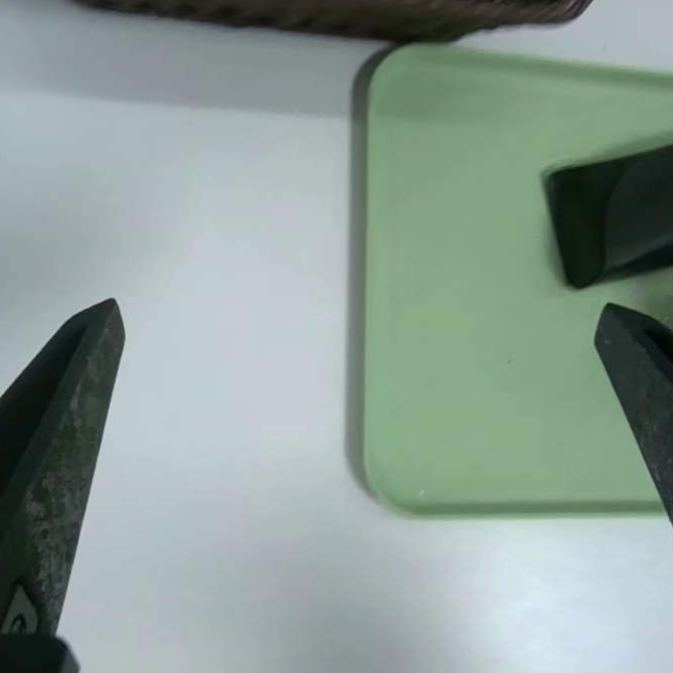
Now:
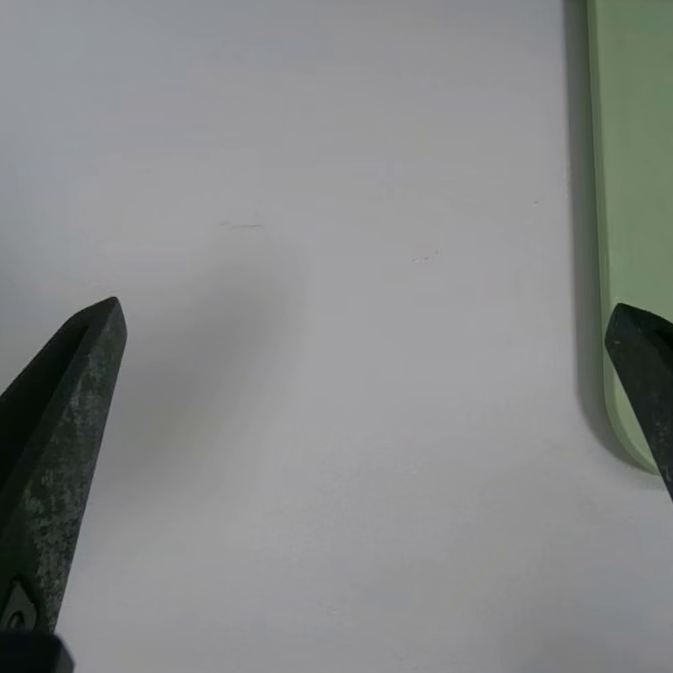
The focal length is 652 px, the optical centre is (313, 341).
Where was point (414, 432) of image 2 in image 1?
[216, 488]
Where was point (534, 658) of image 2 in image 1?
[303, 646]
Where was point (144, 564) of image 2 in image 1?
hidden
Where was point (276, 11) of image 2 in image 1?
[105, 145]
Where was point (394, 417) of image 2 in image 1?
[201, 478]
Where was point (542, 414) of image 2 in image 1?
[316, 470]
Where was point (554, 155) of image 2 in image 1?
[335, 259]
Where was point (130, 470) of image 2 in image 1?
hidden
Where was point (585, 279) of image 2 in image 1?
[355, 361]
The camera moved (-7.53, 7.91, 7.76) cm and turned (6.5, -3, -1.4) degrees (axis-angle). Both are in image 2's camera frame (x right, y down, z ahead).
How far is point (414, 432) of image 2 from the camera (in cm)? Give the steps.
Match in image 1: (216, 488)
Lens distortion: small
With the camera's turn undone = (216, 488) rotated by (-6.5, 3, 1.4) degrees = (244, 565)
Shift in x = 244 − 414 = -170 px
Pixels from centre = 244 − 313 = -69 px
Depth = (focal length × move right − pixels from centre × move ahead) / shift = (652 × (-7.53) − (-69) × 7.76) / (-170) = (-4909.56 − (-535.44)) / (-170) = -4374.12 / (-170) = 25.7 cm
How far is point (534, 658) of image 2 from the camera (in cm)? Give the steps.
Match in image 1: (303, 646)
Lens distortion: small
With the camera's turn undone = (303, 646) rotated by (-6.5, 3, 1.4) degrees = (329, 742)
Shift in x = 329 − 534 = -205 px
Pixels from centre = 329 − 313 = 16 px
Depth = (focal length × move right − pixels from centre × move ahead) / shift = (652 × (-7.53) − 16 × 7.76) / (-205) = (-4909.56 − 124.16) / (-205) = -5033.72 / (-205) = 24.6 cm
